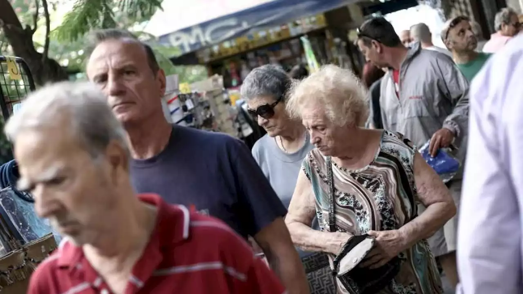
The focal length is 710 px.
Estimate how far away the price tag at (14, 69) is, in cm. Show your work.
Edges: (10, 56), (16, 80)
Physical size ≈ 13.5 cm
Apparent size = √((16 - 10)² + (80 - 56)²) = 25 px
Depth = focal length × physical size / apparent size = 710 × 13.5 / 25 = 383.4 cm
